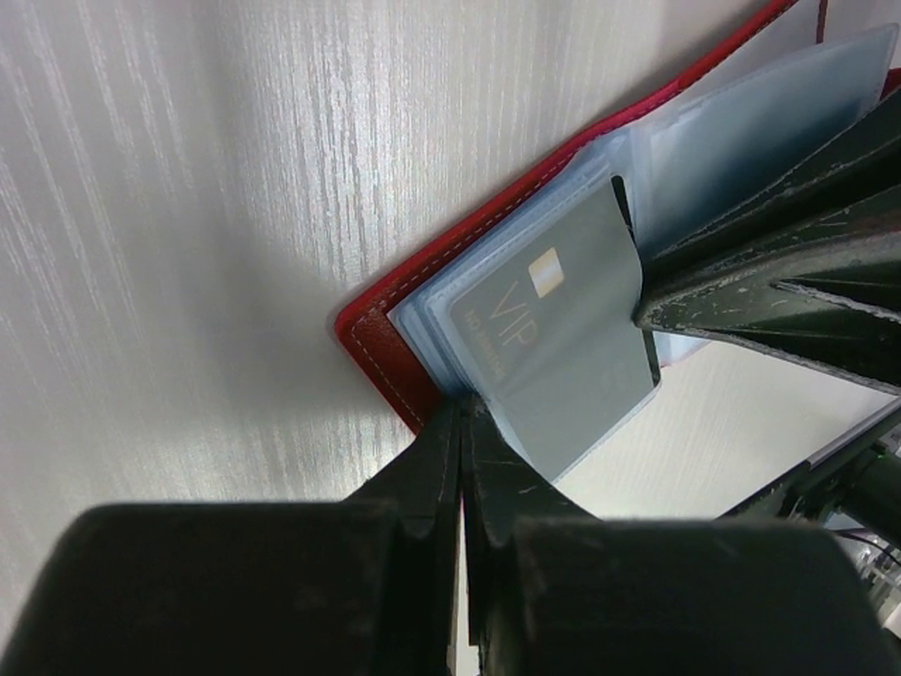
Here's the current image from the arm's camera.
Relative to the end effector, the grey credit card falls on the right.
